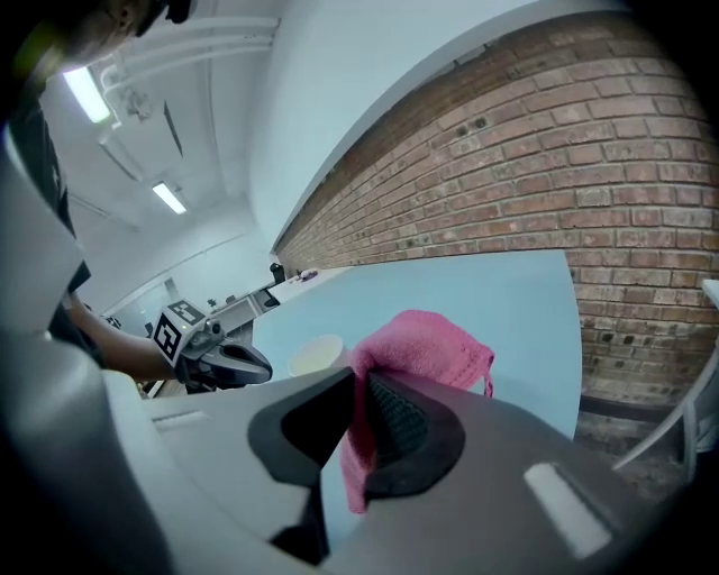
Give me the depth of the mug @ (315, 355). (in meters)
=> 0.22 metres.
Compared with the cloth @ (425, 346), is point (226, 300) closer to the camera?
=> No.
Which is farther away in this picture, point (349, 255) or point (314, 224)?
=> Point (314, 224).
State how much farther from the camera point (447, 144) is than point (358, 334). (in meters)
=> 0.06 metres.
Can you tell how far point (215, 236) is from the camera, in meters?
=> 3.01 metres.
So how far away from us is point (289, 248) in this picture, in meters?
=> 2.49 metres.
